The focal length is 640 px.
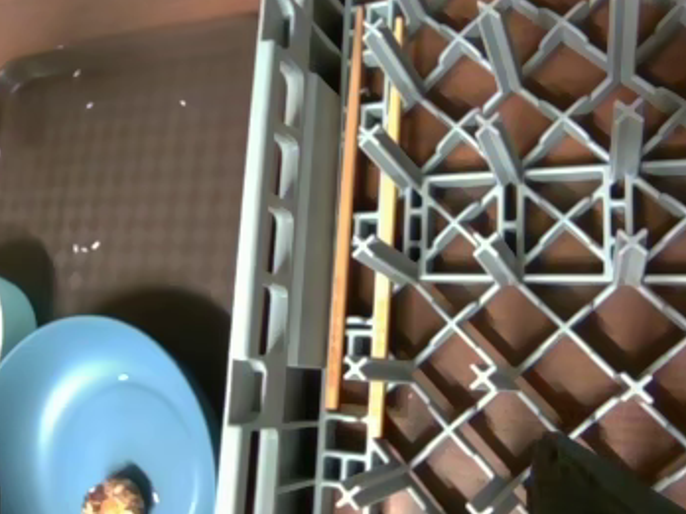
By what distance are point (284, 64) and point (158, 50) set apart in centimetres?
18.6

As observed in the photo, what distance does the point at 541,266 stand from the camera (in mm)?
340

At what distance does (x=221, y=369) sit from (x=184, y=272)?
2.83 inches

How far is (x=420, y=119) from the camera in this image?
379mm

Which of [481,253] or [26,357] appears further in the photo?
[26,357]

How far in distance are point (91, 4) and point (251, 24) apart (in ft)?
0.544

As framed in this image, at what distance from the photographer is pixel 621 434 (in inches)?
12.43

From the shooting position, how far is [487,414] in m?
0.338

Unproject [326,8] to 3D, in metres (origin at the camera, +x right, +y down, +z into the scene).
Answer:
(-0.011, -0.149, 0.384)

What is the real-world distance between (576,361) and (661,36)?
0.548 feet

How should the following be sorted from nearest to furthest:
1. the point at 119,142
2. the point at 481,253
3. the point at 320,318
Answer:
1. the point at 481,253
2. the point at 320,318
3. the point at 119,142

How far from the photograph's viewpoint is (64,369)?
0.421m

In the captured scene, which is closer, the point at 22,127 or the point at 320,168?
the point at 320,168

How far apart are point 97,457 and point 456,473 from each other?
0.787 feet

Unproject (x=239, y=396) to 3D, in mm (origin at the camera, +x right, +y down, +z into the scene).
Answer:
(-48, 64, 291)

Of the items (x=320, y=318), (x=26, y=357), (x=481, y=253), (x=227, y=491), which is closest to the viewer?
(x=227, y=491)

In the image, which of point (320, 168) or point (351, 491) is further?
point (320, 168)

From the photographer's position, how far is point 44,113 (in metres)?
0.505

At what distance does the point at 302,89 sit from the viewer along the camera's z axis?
0.348 meters

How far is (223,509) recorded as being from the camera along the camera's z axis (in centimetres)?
27.9

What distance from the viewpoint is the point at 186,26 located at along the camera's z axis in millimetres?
469

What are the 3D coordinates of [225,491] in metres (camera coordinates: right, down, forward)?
(-0.053, 0.104, 0.280)

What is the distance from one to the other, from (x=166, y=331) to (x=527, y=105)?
0.262 m
